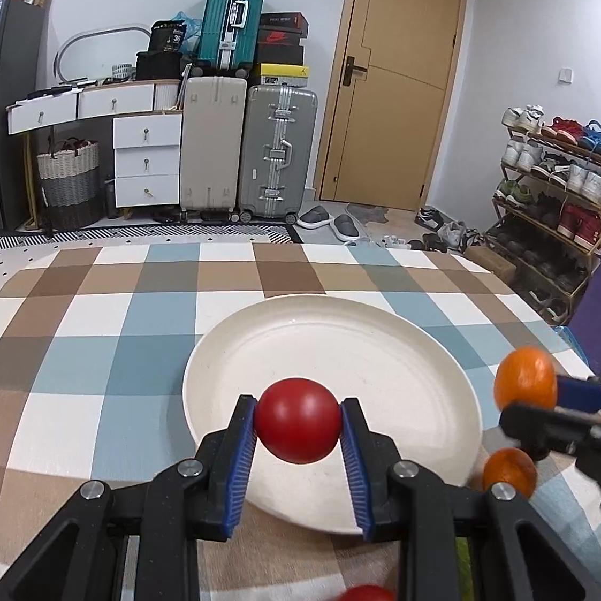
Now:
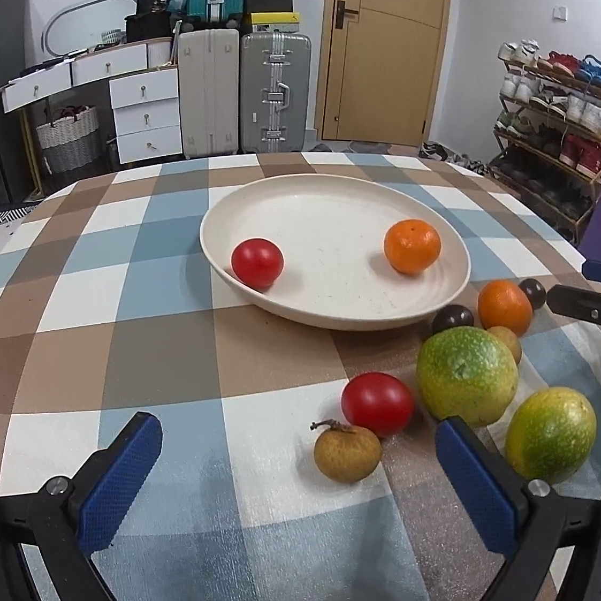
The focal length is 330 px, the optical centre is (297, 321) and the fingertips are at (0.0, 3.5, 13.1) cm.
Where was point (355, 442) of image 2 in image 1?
out of view
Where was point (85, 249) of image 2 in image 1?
[58, 360]
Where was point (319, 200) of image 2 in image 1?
[320, 326]
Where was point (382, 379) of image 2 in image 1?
[377, 596]
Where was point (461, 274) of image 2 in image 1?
[471, 433]
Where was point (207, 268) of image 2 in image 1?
[187, 434]
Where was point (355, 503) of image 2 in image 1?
out of view
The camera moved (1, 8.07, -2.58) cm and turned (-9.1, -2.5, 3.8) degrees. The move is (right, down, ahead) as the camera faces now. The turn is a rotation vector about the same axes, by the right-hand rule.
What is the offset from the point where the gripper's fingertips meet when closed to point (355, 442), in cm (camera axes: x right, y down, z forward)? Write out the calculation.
In image 1: out of view, so can't triangulate
Depth by eye: about 13.3 cm
Right of the camera: about 2.4 cm
Down from the camera: about 5.2 cm
Offset = (right, down, depth) - fingertips = (2.4, 5.2, 13.3) - (0.0, 3.5, 13.1) = (2.4, 1.7, 0.2) cm
Between the fingers? maybe
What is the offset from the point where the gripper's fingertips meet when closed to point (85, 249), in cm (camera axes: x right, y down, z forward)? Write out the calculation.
In image 1: (58, 360)
Lens distortion: too large to triangulate
Depth by eye: about 26.8 cm
Right of the camera: about -20.7 cm
Down from the camera: about -7.0 cm
Offset = (right, down, depth) - fingertips = (-20.7, -7.0, 26.8) - (0.0, 3.5, 13.1) = (-20.7, -10.5, 13.7) cm
Between the fingers? no
